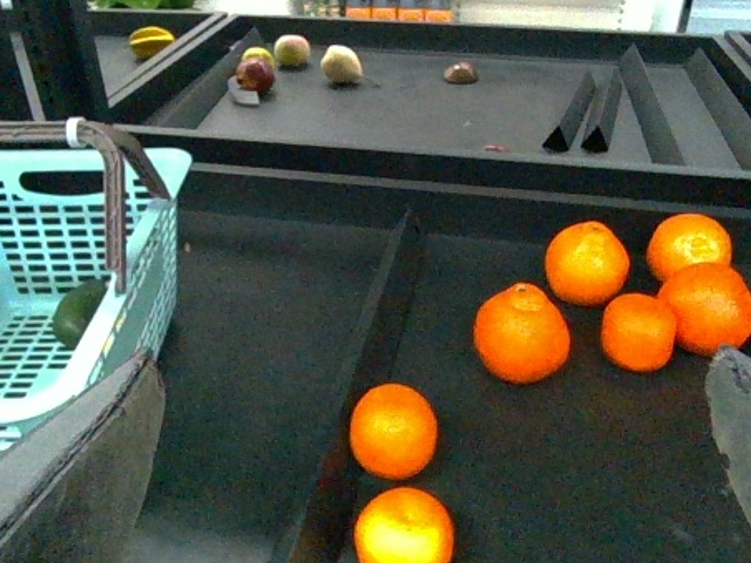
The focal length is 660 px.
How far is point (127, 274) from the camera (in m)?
0.524
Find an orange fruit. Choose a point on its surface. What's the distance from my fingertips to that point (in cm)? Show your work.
Where the fingertips would meet: pixel (418, 364), depth ≈ 10.0 cm
Orange fruit: pixel (404, 530), depth ≈ 48.1 cm
Forward = object depth - fingertip depth = 48.1 - 10.0 = 38.1 cm
Right of the fingertips ≈ 2.0 cm
Down from the fingertips ≈ 20.8 cm
Straight-line distance = √(forward² + right² + down²) = √(38.1² + 2.0² + 20.8²) = 43.5 cm
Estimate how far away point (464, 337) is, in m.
0.732
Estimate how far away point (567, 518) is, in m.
0.542
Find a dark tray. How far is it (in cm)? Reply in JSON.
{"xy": [374, 291], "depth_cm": 70.4}
